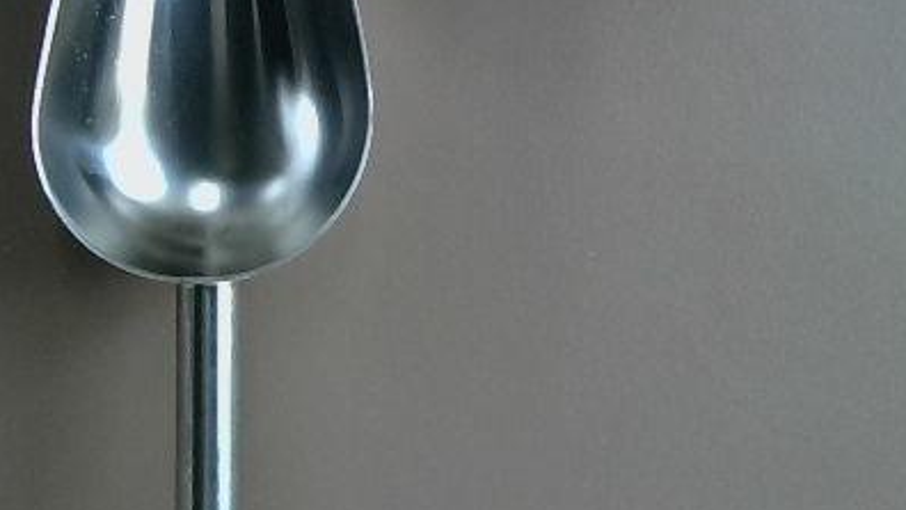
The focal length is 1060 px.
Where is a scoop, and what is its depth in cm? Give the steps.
Pixel: (202, 110)
Edge pixels: (43, 188), (313, 240)
Apparent size = sqrt((313 - 43)^2 + (240 - 188)^2) = 275 px
Actual size ≈ 7.7 cm
Distance = focal length * actual size / apparent size = 1060 * 7.7 / 275 = 29.7 cm
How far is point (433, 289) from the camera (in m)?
0.343
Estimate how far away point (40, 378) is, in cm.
34.0
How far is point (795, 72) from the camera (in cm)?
34.5
